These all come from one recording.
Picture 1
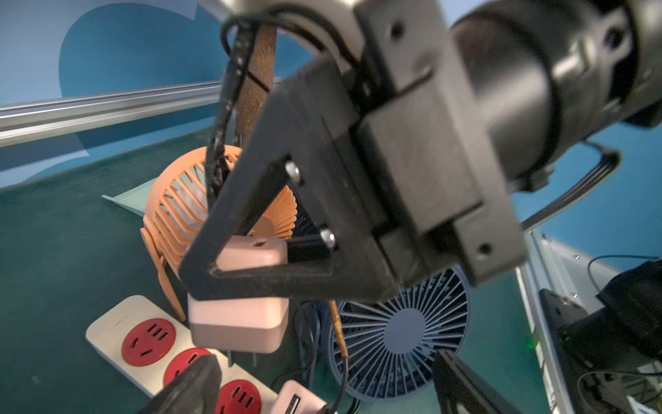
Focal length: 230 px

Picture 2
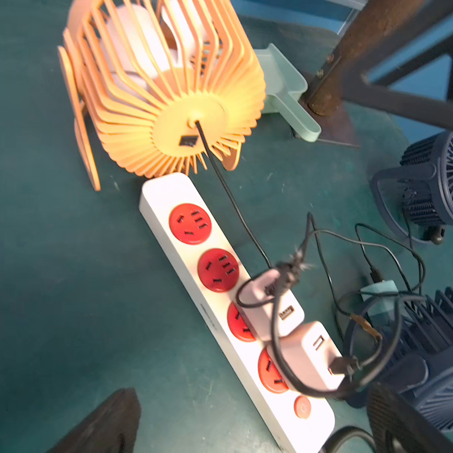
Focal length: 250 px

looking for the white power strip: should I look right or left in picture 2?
Right.
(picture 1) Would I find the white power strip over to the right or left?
Left.
